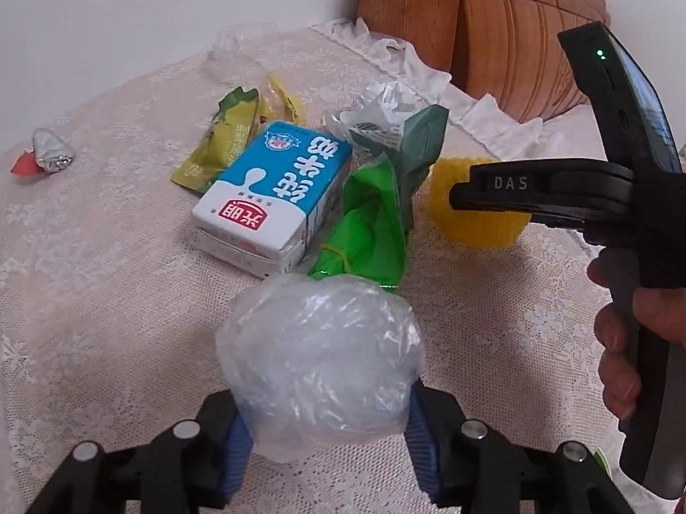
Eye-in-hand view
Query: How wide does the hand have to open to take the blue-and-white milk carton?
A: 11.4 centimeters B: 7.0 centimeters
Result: B: 7.0 centimeters
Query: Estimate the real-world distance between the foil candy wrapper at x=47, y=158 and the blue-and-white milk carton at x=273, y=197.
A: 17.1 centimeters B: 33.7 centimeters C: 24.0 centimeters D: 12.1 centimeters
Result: C: 24.0 centimeters
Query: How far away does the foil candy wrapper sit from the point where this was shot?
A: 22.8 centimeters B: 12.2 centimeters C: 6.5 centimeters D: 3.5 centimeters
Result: A: 22.8 centimeters
